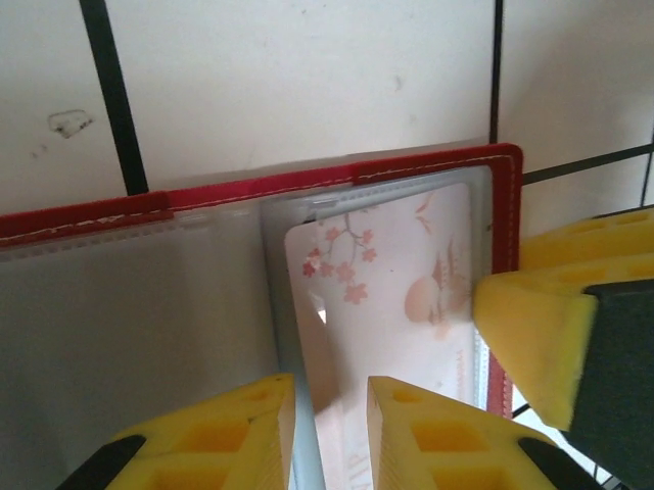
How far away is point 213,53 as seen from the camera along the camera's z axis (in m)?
0.078

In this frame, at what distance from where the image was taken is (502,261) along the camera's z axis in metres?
0.127

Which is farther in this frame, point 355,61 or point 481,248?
point 481,248

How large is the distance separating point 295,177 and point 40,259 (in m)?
0.052

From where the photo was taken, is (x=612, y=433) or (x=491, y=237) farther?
(x=491, y=237)

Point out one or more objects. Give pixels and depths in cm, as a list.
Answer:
- blossom-print credit card (388, 276): 10.1 cm
- sleeve (296, 337): 9.2 cm

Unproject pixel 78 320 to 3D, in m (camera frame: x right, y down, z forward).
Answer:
(-0.047, 0.014, 0.077)

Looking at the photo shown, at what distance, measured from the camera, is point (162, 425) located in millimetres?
67

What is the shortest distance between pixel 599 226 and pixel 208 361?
124 mm

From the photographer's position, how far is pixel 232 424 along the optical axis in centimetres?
7.1

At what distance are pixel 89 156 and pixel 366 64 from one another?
0.063 meters

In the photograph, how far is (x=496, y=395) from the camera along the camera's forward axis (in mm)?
140

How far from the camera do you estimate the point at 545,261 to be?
0.128 metres

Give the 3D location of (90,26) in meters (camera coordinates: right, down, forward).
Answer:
(-0.040, -0.037, 0.067)

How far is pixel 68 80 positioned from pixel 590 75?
0.154 meters

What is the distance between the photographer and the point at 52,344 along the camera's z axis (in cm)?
7.6

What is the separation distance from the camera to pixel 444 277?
0.111m

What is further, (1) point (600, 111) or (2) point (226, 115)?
(1) point (600, 111)
